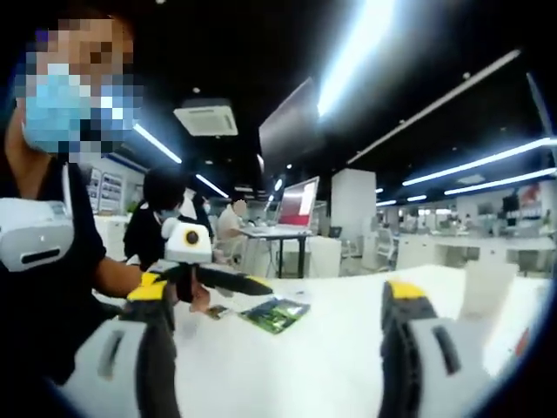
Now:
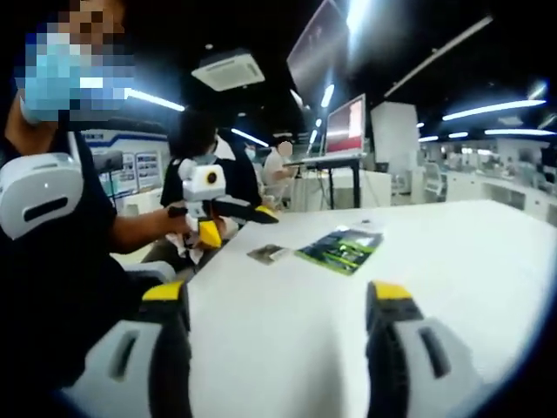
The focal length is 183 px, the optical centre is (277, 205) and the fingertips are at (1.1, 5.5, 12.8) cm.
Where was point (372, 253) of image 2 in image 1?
[298, 320]
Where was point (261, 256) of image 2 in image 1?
[211, 313]
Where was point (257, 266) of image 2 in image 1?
[208, 320]
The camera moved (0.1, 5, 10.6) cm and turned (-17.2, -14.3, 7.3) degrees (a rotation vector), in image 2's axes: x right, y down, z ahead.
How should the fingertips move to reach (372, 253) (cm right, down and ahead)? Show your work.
Same point in image 1: (298, 320)
Lens distortion: too large to triangulate
Depth by eye ≈ 27.8 cm
Right of the camera ≈ 16.4 cm
Down from the camera ≈ 8.2 cm
From the fingertips = (right, down, depth) - fingertips = (16.4, 8.2, 27.8) - (1.1, 5.5, 12.8) = (15.3, 2.7, 15.0) cm
Between the fingers? no
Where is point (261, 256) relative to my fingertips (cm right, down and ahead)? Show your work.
Same point in image 1: (211, 313)
Lens distortion: too large to triangulate
Depth by eye ≈ 32.2 cm
Right of the camera ≈ -2.9 cm
Down from the camera ≈ 9.2 cm
From the fingertips = (right, down, depth) - fingertips = (-2.9, 9.2, 32.2) - (1.1, 5.5, 12.8) = (-4.0, 3.7, 19.4) cm
Between the fingers? no
